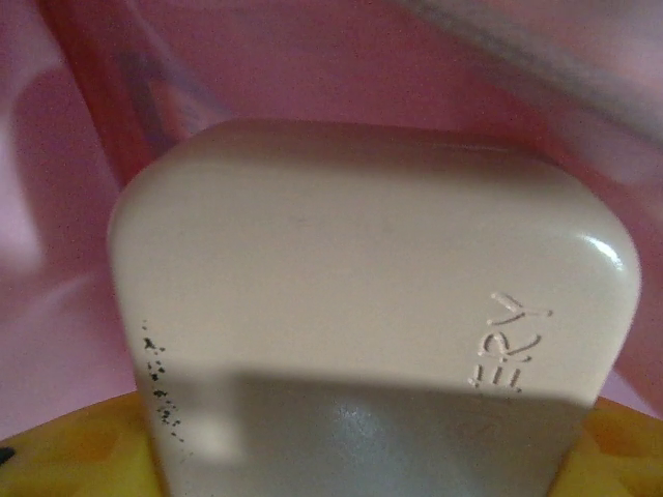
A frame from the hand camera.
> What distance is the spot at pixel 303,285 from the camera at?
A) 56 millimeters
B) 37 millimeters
A) 56 millimeters
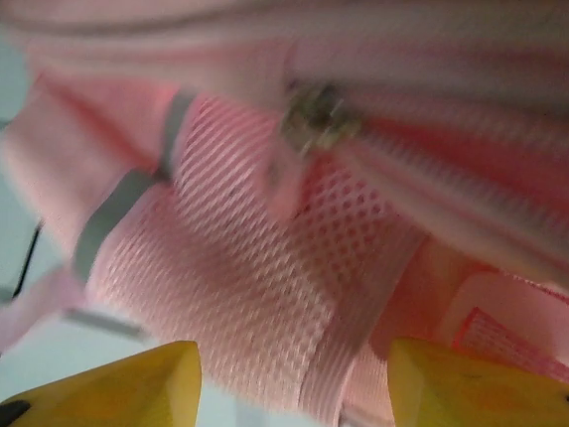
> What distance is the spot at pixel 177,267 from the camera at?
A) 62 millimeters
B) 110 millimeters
B) 110 millimeters
